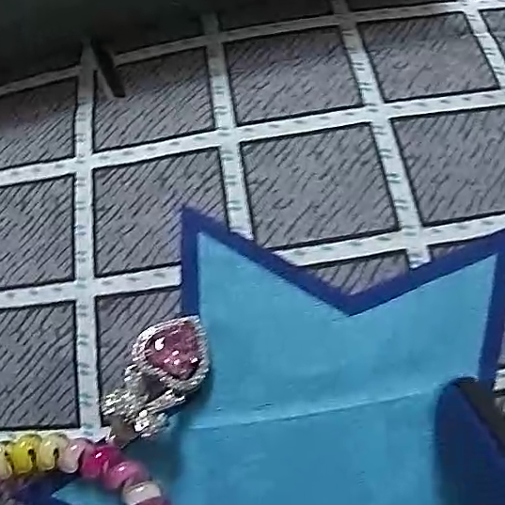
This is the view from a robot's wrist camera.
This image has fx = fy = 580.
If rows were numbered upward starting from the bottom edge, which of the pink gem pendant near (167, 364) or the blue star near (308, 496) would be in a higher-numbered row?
The pink gem pendant.
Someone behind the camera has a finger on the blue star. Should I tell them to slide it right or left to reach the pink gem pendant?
Left.
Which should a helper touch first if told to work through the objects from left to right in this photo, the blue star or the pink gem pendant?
The pink gem pendant.
